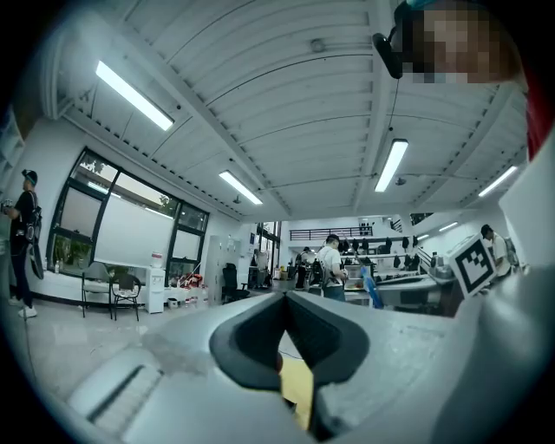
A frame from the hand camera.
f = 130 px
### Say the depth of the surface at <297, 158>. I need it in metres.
~1.894 m

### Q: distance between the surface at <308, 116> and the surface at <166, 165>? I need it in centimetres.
~265.9 cm

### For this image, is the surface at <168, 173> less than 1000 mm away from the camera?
No

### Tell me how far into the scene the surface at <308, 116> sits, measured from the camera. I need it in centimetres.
~122.8 cm

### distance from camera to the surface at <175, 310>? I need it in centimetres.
~184.1 cm

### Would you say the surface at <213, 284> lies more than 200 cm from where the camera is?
Yes

